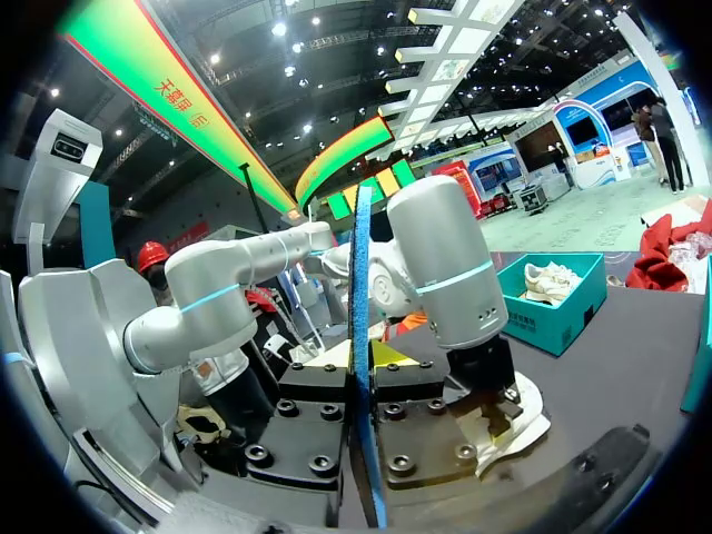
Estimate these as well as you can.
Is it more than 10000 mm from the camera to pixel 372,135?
No
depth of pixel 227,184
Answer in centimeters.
679.3
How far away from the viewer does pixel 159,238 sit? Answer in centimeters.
553.0
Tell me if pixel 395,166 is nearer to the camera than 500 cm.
No
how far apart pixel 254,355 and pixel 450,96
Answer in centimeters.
941.0
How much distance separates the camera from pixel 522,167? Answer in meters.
6.027
